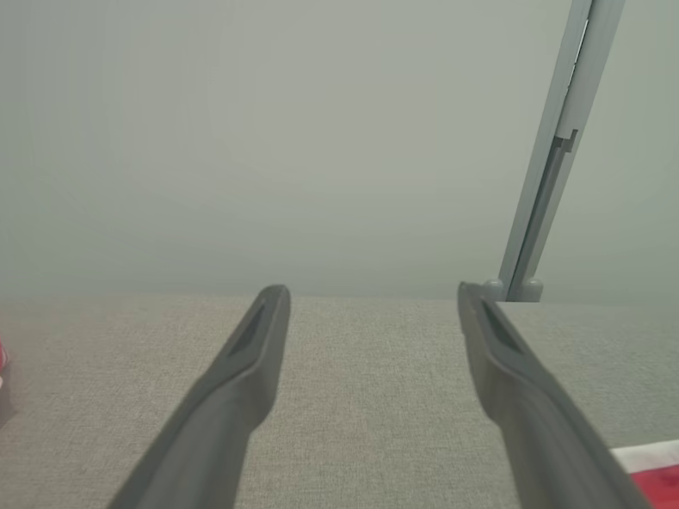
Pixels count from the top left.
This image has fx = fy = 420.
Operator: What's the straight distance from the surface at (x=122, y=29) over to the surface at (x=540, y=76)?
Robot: It comes to 0.538 metres.
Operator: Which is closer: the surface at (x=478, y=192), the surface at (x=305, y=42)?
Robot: That would be the surface at (x=305, y=42).
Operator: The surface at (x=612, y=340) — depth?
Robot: Maybe 0.363 metres.
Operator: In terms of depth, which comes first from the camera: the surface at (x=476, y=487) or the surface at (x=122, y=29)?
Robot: The surface at (x=476, y=487), it seems.
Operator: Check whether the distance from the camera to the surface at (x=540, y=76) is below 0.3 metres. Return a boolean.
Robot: False
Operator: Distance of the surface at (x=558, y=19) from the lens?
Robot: About 0.537 metres from the camera.
